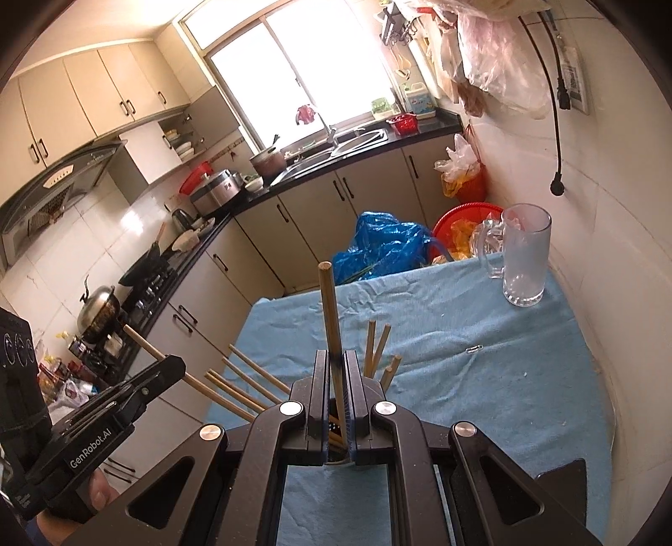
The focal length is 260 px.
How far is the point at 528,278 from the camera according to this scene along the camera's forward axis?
1.030 feet

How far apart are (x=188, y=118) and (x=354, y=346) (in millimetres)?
2152

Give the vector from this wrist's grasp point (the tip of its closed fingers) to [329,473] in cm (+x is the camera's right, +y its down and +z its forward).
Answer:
(-0.4, 22.3, 17.1)

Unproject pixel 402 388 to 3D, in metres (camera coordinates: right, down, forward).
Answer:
(0.105, 0.146, 0.355)

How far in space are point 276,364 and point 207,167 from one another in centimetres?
178.5

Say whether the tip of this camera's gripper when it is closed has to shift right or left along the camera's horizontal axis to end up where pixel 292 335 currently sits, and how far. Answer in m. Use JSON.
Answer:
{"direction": "left", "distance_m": 0.085}

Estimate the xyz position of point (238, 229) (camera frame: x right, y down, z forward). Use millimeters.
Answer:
(-603, -395, 1565)

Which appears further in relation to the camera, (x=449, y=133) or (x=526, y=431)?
(x=449, y=133)

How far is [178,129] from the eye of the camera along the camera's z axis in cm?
150.8

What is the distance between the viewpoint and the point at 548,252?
0.275m

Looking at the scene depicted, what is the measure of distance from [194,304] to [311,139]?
4.670 feet

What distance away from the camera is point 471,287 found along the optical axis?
1.392 ft

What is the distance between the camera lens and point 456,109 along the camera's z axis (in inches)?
35.48

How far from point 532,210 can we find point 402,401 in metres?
0.347

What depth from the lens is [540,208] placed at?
27.2 cm

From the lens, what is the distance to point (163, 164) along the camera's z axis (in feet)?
4.181

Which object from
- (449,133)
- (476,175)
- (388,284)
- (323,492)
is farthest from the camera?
(449,133)

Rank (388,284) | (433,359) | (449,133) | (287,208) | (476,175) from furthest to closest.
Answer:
(287,208)
(449,133)
(476,175)
(388,284)
(433,359)

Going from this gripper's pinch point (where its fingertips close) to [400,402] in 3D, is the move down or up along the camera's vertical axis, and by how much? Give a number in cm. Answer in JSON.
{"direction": "down", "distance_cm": 12.5}

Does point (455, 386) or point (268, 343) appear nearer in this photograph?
point (455, 386)

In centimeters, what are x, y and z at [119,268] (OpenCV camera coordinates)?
(-130.1, -13.2, 118.0)

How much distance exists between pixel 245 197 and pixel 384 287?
137.7 centimetres

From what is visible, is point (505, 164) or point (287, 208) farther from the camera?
point (287, 208)

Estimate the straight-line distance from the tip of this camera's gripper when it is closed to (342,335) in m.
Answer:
0.356

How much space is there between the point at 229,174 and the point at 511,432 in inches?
70.93

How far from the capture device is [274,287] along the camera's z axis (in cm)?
183.4

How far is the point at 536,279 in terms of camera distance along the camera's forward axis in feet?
1.008
